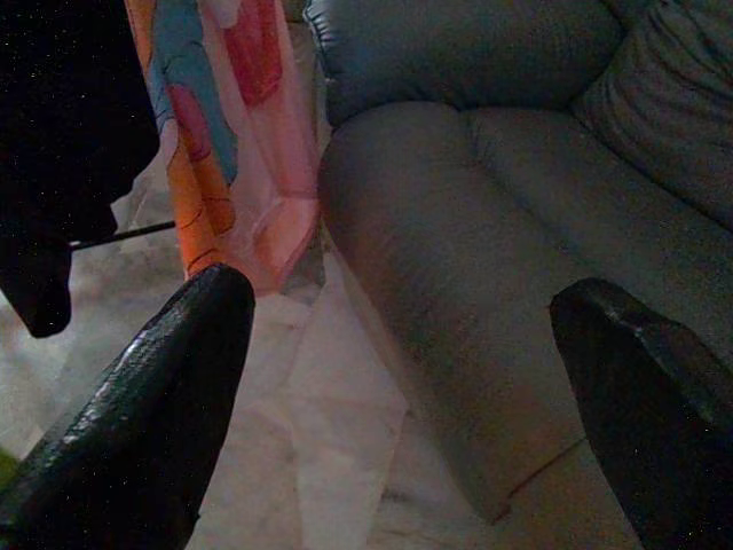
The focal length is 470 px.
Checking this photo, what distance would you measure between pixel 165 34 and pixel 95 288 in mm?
709

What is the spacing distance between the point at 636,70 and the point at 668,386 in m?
0.866

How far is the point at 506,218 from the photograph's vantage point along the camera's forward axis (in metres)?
0.575

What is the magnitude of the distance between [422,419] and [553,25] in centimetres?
68.8

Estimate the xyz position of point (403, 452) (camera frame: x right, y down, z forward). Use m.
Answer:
(0.064, 0.310, 0.788)

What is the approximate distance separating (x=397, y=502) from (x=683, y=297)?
1.648ft

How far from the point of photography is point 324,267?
106.9 cm

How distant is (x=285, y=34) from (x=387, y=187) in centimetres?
24.1

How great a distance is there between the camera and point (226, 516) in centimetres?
69.3

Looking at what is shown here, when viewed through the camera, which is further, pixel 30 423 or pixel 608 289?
pixel 30 423

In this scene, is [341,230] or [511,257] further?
[341,230]

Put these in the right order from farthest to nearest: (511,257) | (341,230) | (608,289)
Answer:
(341,230), (511,257), (608,289)

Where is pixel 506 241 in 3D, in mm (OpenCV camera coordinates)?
(167, -33, 550)

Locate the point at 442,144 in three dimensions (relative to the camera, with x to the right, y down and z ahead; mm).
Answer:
(109, -177, 661)

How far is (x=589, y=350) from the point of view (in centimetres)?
8.8

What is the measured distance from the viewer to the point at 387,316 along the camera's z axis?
2.081ft

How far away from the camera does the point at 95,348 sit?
34.12 inches

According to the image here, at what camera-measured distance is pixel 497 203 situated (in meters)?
0.595

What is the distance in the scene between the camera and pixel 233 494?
2.347 ft

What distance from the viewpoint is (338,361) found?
899 millimetres

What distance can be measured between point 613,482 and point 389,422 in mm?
777

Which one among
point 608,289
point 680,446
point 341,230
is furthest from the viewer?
point 341,230
